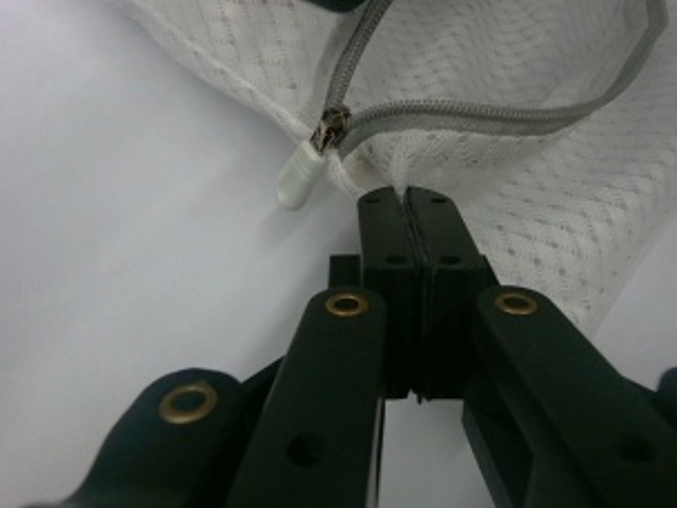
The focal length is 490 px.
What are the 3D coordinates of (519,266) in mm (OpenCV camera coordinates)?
(46, 3, 120)

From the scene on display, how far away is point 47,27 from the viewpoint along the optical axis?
0.619ft

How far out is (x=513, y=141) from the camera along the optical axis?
137mm

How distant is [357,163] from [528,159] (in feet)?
0.183

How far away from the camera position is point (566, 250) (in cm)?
12.1

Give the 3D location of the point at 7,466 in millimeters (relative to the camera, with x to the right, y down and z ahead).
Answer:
(-79, 51, 121)

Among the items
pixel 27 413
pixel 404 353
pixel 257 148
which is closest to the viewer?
pixel 404 353

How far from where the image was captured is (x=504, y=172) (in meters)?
0.139

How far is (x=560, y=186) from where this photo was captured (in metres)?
0.135

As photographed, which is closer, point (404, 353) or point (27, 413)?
point (404, 353)

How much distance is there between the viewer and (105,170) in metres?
0.159

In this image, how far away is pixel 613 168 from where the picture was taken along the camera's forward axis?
0.139 metres

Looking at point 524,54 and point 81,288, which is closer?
point 81,288

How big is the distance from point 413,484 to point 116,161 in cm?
13.1

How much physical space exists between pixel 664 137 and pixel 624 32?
0.048 m

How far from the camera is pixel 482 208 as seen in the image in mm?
132

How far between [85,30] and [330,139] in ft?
0.442

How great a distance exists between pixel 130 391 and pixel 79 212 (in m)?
0.060

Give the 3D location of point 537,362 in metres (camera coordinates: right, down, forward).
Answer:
(0.024, 0.013, 0.056)

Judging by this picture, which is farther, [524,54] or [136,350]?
[524,54]

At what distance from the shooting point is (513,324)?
0.208ft

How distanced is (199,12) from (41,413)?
116 millimetres

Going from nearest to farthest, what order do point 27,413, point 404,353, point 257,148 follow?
point 404,353
point 27,413
point 257,148
